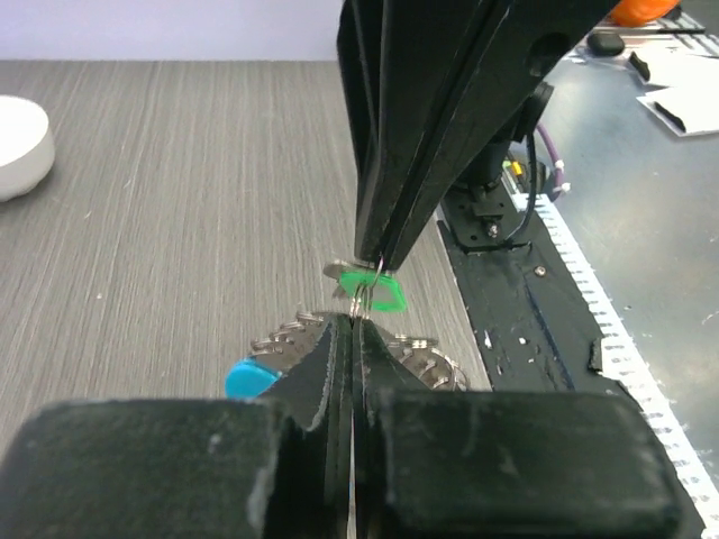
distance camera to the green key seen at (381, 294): 15.4 cm
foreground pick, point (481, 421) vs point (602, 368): Point (481, 421)
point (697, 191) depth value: 47.2 cm
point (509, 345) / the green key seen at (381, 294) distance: 22.3 cm
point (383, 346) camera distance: 11.1 cm
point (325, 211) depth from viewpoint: 41.7 cm
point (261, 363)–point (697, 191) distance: 51.1 cm
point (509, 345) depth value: 34.2 cm
